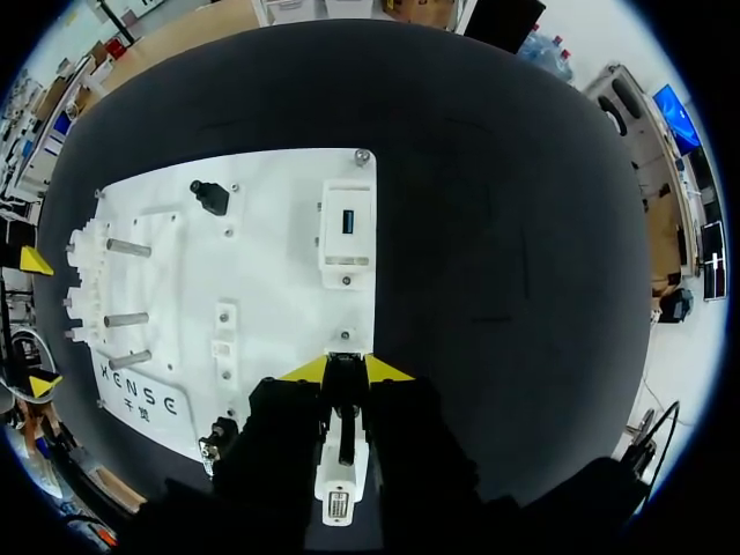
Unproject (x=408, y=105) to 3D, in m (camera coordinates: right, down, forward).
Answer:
(0.040, -0.129, 0.156)

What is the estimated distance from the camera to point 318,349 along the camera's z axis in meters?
0.133

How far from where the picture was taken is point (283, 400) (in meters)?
0.066

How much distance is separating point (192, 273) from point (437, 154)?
0.614 feet

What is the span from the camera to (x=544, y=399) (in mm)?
139

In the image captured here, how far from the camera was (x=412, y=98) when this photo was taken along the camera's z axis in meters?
0.157

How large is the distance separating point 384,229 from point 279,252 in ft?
0.212

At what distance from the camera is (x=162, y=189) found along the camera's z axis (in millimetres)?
144

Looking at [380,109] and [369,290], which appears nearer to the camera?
[369,290]

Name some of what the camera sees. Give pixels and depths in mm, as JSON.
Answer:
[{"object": "blue port", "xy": [347, 230], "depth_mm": 119}, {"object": "white socket block", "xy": [340, 470], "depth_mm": 126}, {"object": "small dark Ethernet plug", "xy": [345, 380], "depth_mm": 92}]

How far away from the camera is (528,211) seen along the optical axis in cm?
15.0

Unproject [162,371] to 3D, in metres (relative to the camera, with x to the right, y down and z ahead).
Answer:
(-0.148, 0.077, 0.130)

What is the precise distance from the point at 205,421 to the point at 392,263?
177mm

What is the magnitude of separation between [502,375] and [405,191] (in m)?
0.146

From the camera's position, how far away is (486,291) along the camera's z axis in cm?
14.6

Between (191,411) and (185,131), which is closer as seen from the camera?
(191,411)

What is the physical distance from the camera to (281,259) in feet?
0.452
